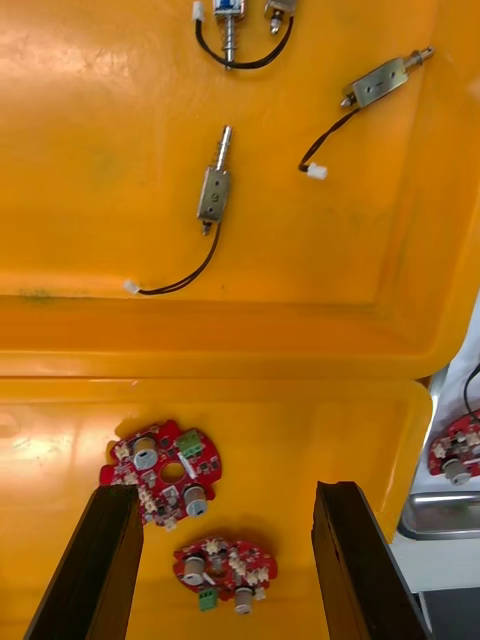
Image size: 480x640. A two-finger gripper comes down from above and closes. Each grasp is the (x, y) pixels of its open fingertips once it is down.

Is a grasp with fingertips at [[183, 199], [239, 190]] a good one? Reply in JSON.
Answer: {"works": true}

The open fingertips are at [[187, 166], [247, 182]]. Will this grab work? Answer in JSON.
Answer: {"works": true}

